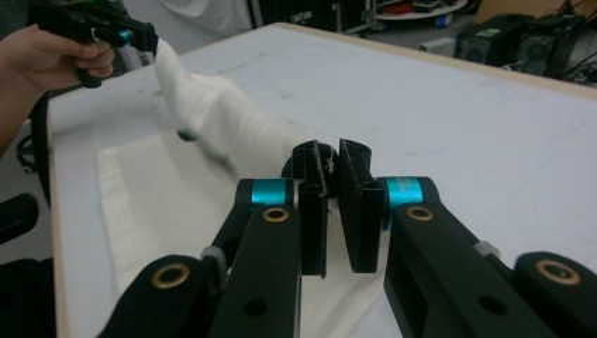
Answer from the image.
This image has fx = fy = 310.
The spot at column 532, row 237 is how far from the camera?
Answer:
211 mm
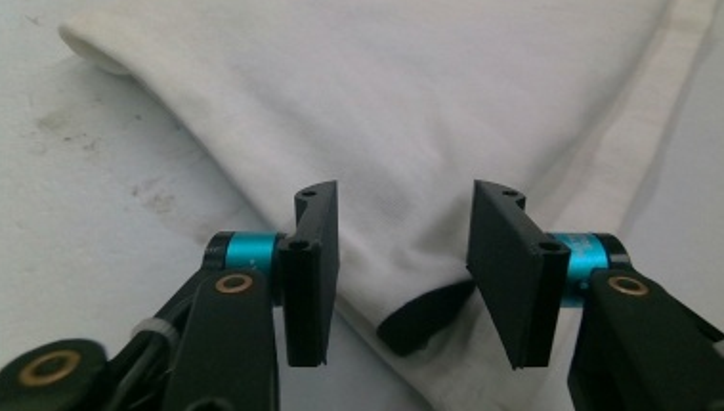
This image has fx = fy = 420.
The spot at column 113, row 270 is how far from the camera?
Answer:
109 mm
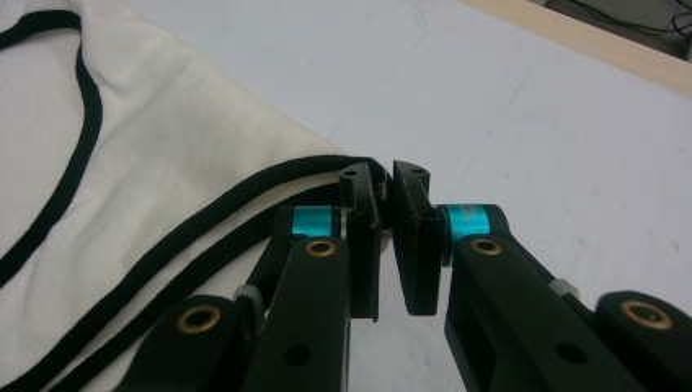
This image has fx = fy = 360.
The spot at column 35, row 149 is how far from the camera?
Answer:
180 mm
